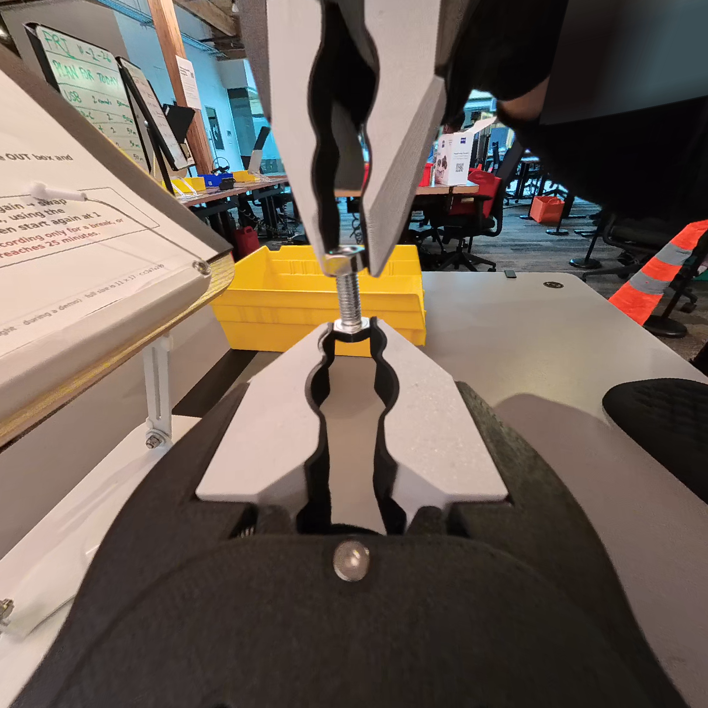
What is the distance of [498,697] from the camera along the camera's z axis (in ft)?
0.120

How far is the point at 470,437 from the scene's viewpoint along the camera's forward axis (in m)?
0.075

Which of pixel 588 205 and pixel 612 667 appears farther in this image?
pixel 588 205

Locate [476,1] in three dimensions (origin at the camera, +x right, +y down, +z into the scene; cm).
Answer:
(3.7, -10.5, 8.8)

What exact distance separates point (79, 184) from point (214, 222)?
3062 millimetres

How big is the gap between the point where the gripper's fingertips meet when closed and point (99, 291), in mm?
138

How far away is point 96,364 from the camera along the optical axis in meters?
0.143

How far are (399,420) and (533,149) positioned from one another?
0.277 meters

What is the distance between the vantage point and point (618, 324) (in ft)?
1.515

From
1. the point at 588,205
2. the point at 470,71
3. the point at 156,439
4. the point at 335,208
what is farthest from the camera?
the point at 588,205

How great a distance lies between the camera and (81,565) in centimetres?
20.7

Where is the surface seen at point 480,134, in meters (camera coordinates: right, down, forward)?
(0.996, -1.729, 2.342)

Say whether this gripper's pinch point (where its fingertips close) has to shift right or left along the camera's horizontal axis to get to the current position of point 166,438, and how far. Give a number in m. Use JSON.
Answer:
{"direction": "left", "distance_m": 0.176}

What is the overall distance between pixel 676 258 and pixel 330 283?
1423 millimetres

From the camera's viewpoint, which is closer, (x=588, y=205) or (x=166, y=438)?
(x=166, y=438)

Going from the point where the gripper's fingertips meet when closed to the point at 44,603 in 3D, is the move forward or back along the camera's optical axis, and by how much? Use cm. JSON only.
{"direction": "forward", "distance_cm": 3.9}

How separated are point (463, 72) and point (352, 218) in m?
3.741

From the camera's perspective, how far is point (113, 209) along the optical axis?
0.203 metres

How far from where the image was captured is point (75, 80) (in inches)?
31.37

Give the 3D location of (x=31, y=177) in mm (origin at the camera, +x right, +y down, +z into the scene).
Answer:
(-191, -105, 176)

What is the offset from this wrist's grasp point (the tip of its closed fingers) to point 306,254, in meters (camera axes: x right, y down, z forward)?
(-0.087, -0.165, 0.391)

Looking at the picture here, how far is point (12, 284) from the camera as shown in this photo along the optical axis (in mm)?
137

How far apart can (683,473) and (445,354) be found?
0.244 metres

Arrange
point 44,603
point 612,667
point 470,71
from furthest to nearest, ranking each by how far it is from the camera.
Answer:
1. point 44,603
2. point 470,71
3. point 612,667

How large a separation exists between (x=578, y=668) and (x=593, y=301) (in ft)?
2.126

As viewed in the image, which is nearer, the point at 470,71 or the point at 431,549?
the point at 431,549

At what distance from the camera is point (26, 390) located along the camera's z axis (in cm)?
11.3
